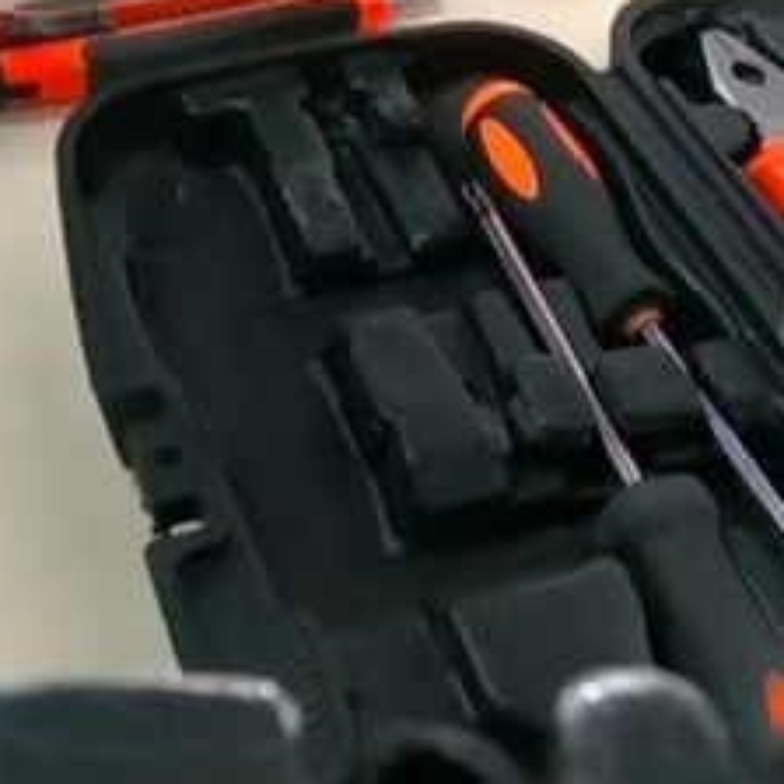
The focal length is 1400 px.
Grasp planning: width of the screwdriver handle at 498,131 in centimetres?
About 2.5 centimeters.
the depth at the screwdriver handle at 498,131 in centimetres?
About 34.2 centimeters.
